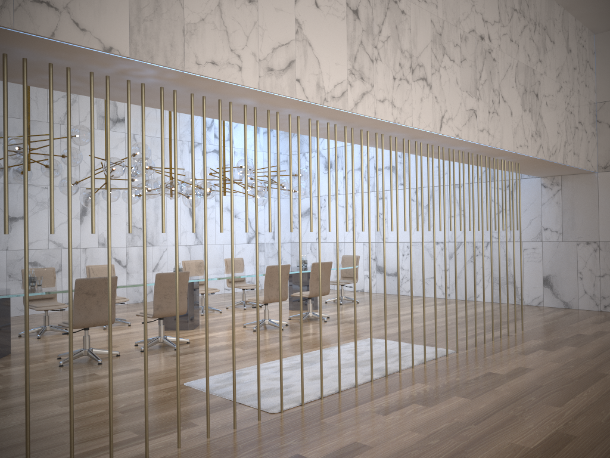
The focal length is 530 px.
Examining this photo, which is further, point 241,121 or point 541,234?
point 541,234

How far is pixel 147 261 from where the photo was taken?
1191cm

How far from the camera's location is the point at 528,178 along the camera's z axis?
10.4 meters

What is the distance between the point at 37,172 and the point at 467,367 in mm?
8728

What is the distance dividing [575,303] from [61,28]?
971cm

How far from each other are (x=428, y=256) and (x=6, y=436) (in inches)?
377

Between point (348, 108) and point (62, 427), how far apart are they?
135 inches

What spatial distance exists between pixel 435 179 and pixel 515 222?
6.74 ft

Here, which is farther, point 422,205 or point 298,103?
point 422,205

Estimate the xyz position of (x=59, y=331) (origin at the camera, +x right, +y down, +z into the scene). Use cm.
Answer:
(-371, 155, 799)

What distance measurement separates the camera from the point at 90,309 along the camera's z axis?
6.08m

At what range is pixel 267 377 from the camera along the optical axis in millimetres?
5292

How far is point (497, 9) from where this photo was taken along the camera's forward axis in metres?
6.70

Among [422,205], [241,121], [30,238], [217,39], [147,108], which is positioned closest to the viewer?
[217,39]

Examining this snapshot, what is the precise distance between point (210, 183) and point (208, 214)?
4992 mm

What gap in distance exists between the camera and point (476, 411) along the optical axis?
4.25m

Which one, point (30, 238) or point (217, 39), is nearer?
point (217, 39)

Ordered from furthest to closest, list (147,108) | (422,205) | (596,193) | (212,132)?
(212,132), (147,108), (596,193), (422,205)

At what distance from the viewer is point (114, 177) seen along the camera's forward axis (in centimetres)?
705

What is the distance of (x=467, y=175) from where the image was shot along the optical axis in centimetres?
1131

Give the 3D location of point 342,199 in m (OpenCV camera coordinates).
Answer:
(0.98, -0.77, 13.76)

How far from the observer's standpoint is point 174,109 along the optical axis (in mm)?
3633

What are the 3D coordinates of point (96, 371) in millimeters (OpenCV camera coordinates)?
(-2250, 1542, 5710)
